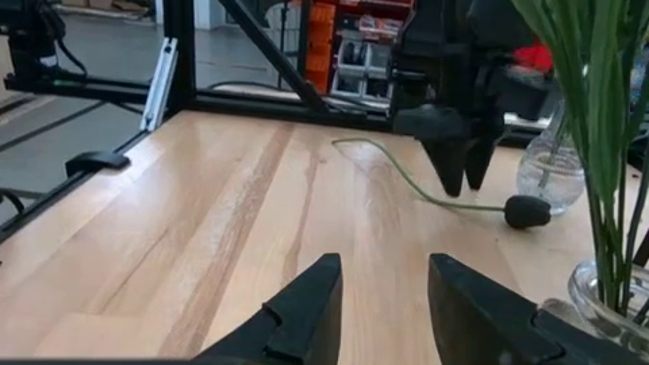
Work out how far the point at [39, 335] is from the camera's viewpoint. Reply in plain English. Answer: I'd say 26.8 cm.
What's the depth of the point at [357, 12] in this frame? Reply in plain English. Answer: The camera is 236.2 cm from the point at [357, 12].
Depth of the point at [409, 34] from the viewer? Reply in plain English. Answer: It's roughly 63.3 cm from the lens.
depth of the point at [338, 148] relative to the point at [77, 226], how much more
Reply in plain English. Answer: 23.5 cm.
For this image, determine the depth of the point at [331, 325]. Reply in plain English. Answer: I'd estimate 8.2 cm.
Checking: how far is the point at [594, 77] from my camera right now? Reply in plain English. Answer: 10.0 cm.
